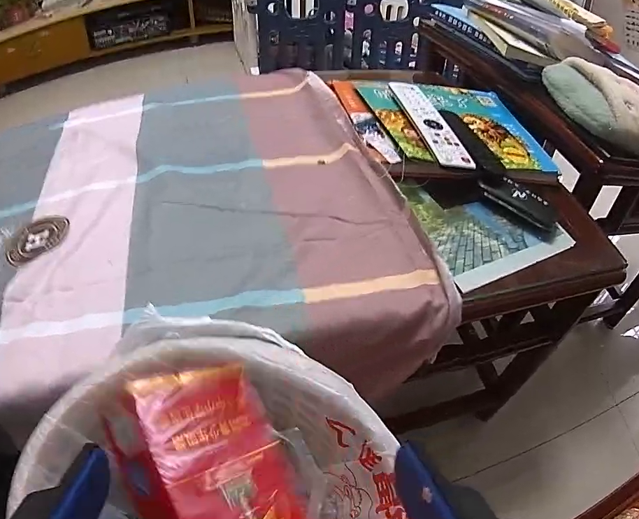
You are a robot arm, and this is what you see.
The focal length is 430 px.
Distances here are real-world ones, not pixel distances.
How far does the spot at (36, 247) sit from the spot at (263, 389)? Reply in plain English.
The spot at (263, 389) and the spot at (36, 247) are 296 mm apart.
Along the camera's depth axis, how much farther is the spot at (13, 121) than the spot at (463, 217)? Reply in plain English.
The extra depth of the spot at (13, 121) over the spot at (463, 217) is 1194 mm.
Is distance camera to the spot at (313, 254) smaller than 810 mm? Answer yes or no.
Yes
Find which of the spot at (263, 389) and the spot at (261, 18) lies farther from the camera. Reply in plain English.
As for the spot at (263, 389) and the spot at (261, 18), the farther away is the spot at (261, 18).
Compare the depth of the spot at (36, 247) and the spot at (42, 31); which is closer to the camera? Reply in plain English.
Measured from the camera, the closer of the spot at (36, 247) and the spot at (42, 31) is the spot at (36, 247).
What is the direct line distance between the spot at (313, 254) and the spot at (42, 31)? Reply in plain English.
As the crow flies, the spot at (313, 254) to the spot at (42, 31) is 2332 mm.
